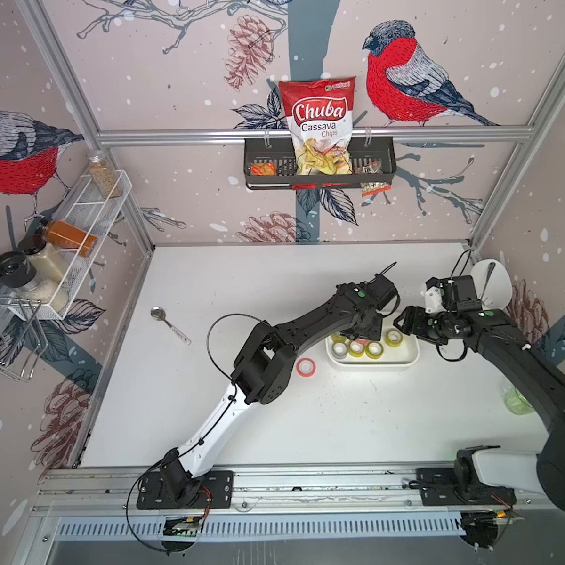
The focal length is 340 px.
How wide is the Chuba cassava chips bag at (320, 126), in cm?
15.9
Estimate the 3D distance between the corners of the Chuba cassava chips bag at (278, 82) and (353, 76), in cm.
17.9
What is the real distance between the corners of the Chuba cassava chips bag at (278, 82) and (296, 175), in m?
0.219
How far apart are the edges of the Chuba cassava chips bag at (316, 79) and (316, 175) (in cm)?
22.0
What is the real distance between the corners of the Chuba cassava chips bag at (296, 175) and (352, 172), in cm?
14.5
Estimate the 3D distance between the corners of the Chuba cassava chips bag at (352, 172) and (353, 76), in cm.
21.7
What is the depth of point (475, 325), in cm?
59.3
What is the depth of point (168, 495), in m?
0.687
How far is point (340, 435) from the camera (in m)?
0.833
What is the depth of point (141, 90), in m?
0.887
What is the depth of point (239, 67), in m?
0.845
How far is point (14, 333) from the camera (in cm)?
70.0
